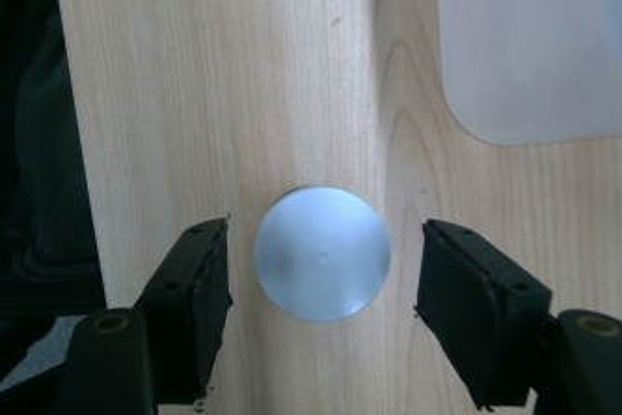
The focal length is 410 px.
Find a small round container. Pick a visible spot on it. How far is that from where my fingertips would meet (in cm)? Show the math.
Where the fingertips would meet: at (321, 254), depth ≈ 11.2 cm
Small round container: at (321, 242), depth ≈ 11.3 cm
Ahead = object depth - fingertip depth = 11.3 - 11.2 = 0.1 cm
Right of the fingertips ≈ 0.0 cm
Down from the fingertips ≈ -0.3 cm
Total distance = √(ahead² + right² + down²) = √(0.1² + 0.0² + (-0.3)²) = 0.3 cm
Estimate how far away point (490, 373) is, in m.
0.072
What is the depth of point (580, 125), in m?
0.167
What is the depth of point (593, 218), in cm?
17.1
